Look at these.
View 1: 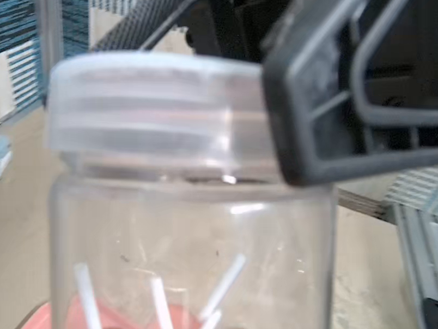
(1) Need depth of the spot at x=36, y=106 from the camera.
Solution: around 27.8 in
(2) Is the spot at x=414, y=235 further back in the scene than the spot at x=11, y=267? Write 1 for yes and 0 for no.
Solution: 1
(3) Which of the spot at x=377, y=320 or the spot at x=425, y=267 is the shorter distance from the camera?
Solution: the spot at x=377, y=320
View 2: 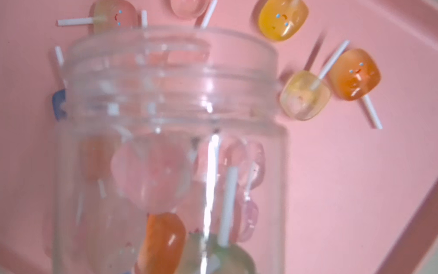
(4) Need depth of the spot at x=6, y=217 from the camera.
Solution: around 5.7 in
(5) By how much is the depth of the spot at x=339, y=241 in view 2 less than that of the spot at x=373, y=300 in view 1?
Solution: 13.4 in
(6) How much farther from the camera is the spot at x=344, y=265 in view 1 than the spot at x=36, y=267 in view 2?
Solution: 15.8 in
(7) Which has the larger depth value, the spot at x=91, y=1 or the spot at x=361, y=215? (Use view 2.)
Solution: the spot at x=361, y=215
